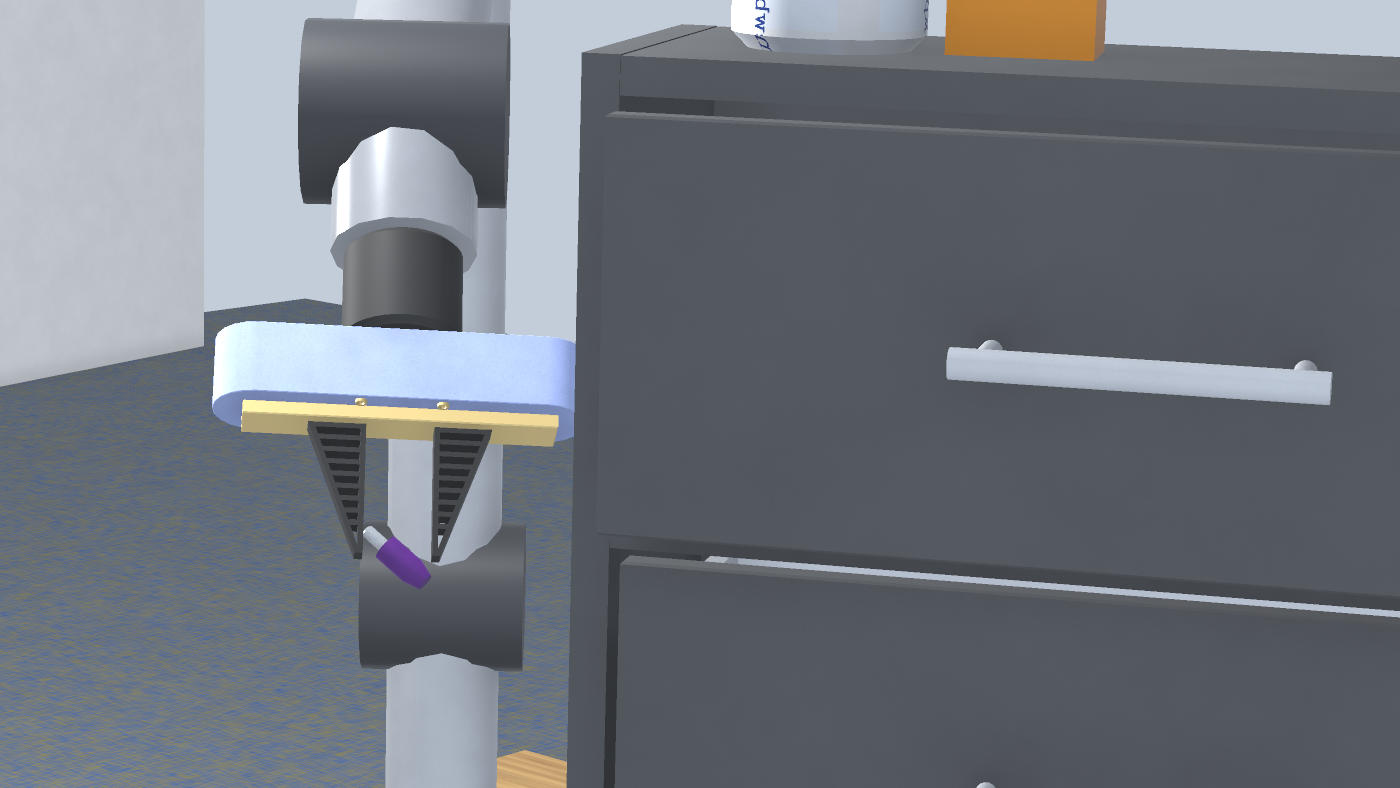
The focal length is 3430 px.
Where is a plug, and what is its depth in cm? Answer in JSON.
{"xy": [398, 559], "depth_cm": 140.0}
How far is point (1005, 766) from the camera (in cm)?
124.5
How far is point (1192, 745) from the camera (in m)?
1.228
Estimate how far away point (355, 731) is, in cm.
441.6
